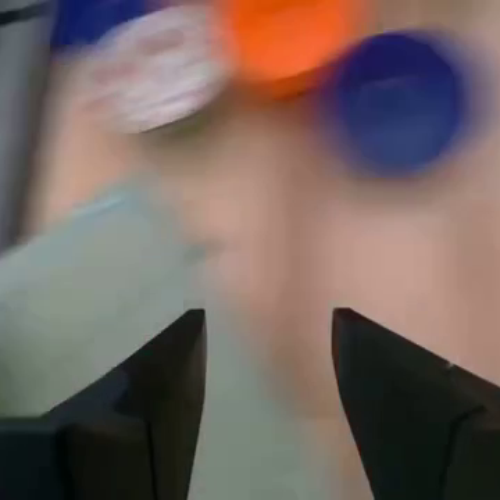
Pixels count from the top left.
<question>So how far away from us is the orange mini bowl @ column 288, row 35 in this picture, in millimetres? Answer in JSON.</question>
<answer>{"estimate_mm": 395}</answer>
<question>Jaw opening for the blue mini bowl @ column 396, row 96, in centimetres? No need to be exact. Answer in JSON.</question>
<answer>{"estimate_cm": 10}</answer>
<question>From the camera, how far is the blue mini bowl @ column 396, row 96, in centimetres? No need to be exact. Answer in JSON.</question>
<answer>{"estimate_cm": 37}</answer>
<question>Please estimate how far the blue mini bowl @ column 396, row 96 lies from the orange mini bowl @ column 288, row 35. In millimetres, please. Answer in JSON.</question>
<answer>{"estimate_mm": 109}</answer>
